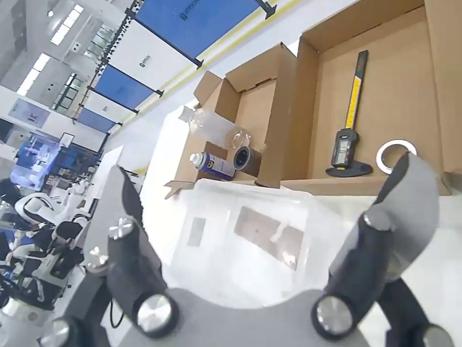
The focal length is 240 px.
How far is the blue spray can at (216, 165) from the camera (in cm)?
56.9
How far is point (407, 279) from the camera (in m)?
0.267
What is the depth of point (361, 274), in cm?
6.7
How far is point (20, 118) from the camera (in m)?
5.486
